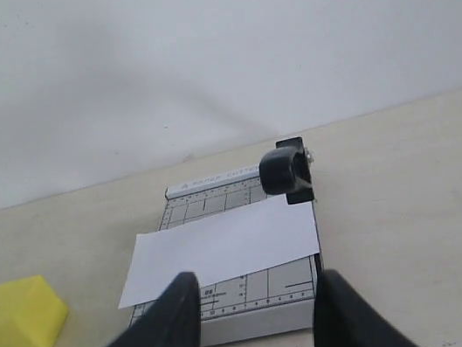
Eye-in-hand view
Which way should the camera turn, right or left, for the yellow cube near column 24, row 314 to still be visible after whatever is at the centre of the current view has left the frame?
left

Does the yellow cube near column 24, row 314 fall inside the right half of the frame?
no

